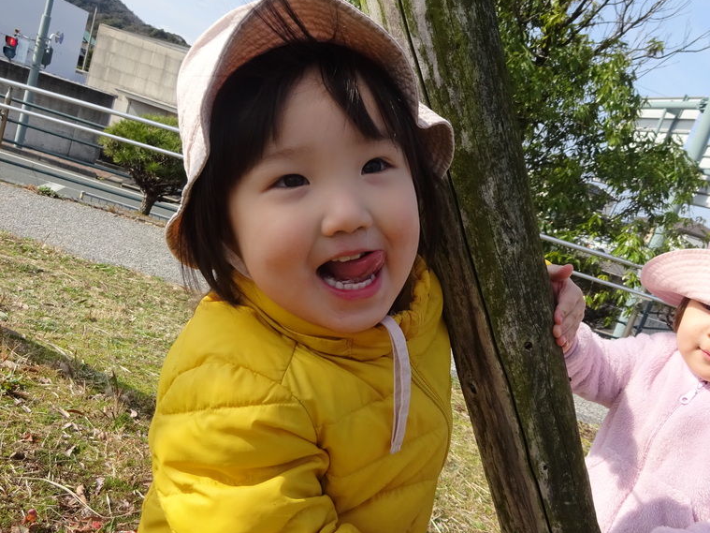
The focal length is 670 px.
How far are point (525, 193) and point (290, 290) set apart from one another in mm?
609

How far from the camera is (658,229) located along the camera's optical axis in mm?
8175

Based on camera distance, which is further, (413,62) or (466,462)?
(466,462)

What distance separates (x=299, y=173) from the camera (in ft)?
4.05

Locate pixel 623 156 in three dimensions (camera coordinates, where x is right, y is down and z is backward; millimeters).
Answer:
(3188, -1296, -8027)

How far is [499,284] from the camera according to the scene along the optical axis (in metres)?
1.50

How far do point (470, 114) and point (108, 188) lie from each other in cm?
1260

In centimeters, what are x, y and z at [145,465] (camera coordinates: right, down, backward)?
(-89, 85, -285)

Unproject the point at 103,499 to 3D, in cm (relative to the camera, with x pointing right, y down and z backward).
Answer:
(-96, 89, -255)

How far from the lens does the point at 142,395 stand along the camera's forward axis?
338 cm

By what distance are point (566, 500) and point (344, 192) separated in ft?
3.02

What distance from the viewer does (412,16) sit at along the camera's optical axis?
55.5 inches

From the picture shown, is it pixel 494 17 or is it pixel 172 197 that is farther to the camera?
pixel 172 197

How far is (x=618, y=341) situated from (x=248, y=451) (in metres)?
1.38

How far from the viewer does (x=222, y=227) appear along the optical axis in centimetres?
135

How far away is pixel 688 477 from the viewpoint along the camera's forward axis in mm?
1795

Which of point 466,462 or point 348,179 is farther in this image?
point 466,462

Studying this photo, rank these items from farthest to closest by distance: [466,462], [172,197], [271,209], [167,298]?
[172,197]
[167,298]
[466,462]
[271,209]

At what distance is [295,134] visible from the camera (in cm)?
123

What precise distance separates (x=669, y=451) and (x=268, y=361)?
4.05ft

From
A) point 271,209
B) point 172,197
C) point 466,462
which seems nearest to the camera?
point 271,209

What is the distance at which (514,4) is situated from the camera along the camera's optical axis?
815 centimetres

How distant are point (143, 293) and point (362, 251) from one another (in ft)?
14.5
